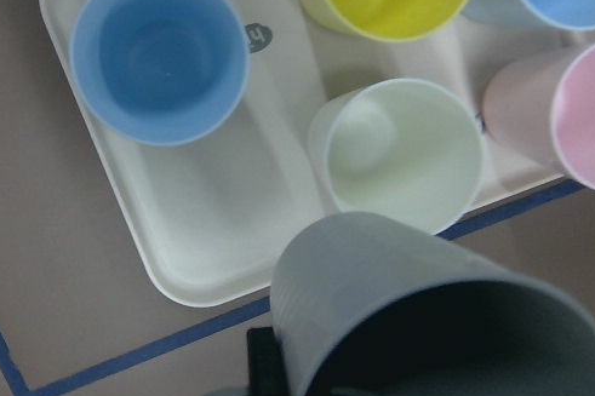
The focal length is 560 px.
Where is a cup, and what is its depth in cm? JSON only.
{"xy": [158, 41], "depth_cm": 29.0}
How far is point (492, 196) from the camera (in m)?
0.343
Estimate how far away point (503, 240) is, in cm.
35.9
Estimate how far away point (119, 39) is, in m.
0.267
